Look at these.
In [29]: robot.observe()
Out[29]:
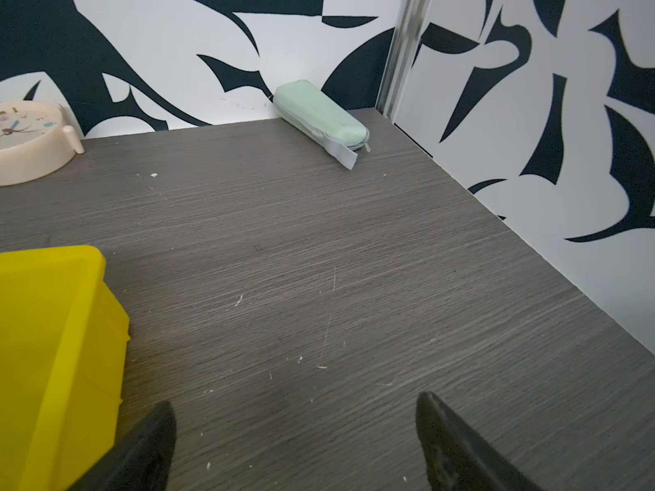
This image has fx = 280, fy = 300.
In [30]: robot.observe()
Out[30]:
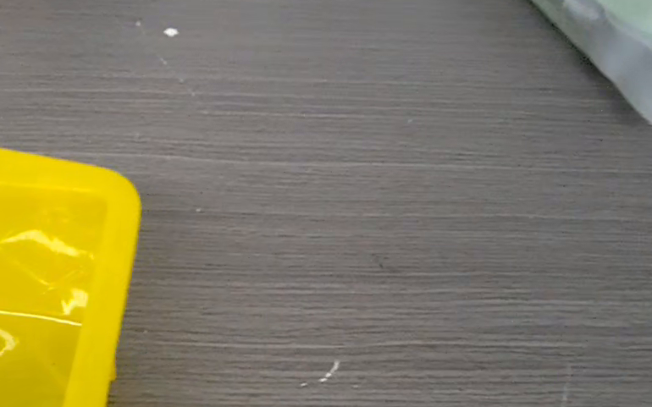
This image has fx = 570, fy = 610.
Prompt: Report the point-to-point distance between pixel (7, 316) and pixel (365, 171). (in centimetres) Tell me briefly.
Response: Around 18.1 centimetres, point to point.

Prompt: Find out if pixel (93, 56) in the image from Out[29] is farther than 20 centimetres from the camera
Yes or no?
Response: Yes

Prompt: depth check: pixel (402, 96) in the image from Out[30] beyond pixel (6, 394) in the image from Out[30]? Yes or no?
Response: Yes

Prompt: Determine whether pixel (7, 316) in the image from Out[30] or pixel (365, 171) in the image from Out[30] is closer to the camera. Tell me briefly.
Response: Pixel (7, 316) in the image from Out[30], I think.

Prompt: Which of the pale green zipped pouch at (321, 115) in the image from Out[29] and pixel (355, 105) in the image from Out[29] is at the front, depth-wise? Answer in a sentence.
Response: The pale green zipped pouch at (321, 115) in the image from Out[29] is closer.

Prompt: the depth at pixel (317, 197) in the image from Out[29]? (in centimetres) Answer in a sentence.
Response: Pixel (317, 197) in the image from Out[29] sits about 34.0 centimetres away.

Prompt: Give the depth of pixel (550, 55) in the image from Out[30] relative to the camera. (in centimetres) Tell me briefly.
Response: 40.0 centimetres from the camera.

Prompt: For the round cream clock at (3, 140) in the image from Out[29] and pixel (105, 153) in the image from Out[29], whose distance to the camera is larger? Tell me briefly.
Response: Pixel (105, 153) in the image from Out[29], I'd say.

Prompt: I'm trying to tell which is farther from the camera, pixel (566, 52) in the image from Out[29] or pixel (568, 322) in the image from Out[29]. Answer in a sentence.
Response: Pixel (566, 52) in the image from Out[29] lies farther out.

